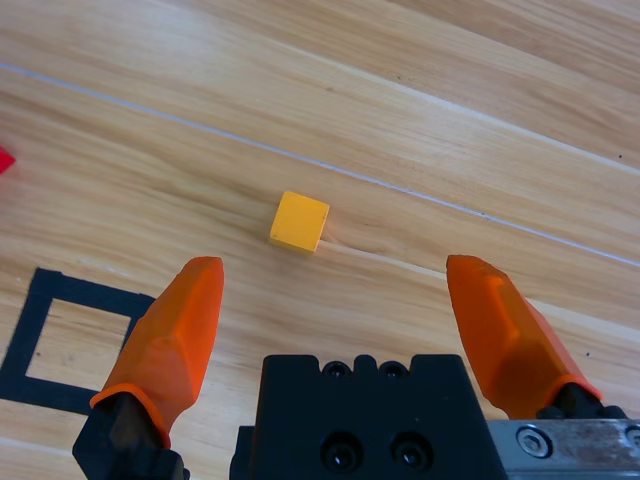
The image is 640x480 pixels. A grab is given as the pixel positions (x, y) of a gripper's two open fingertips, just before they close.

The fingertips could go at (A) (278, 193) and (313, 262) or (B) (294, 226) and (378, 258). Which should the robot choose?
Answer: A

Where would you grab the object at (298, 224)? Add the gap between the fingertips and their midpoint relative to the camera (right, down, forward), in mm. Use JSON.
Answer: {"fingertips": [[262, 215], [329, 237]], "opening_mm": 60, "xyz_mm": [-20, -19, 339]}

